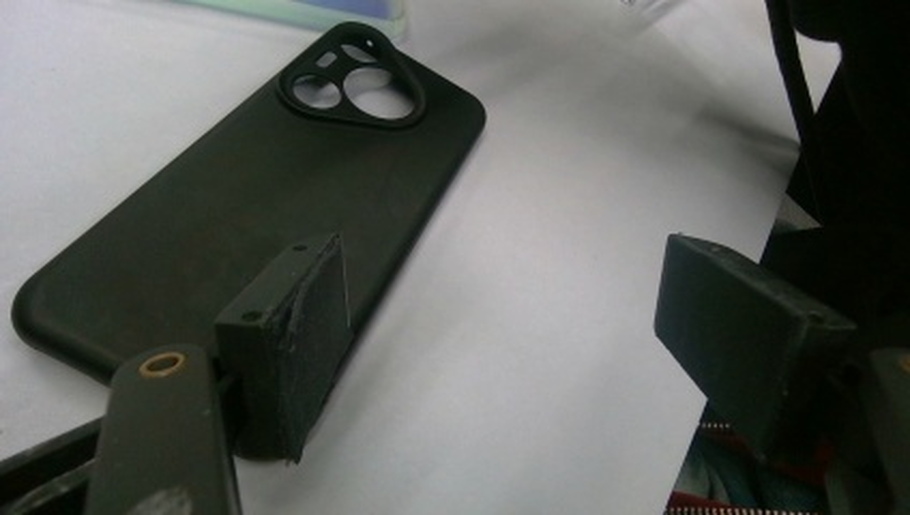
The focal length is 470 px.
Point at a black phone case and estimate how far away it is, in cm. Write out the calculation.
Pixel: (301, 170)
Edges: (104, 379), (456, 88)
Size in the image = sqrt((456 - 104)^2 + (379 - 88)^2) = 457 px
True size ≈ 16.2 cm
Distance from the camera = focal length * true size / size in the image = 470 * 16.2 / 457 = 16.7 cm
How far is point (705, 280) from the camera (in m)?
0.087
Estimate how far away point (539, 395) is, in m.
0.160
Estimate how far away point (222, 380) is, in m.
0.066
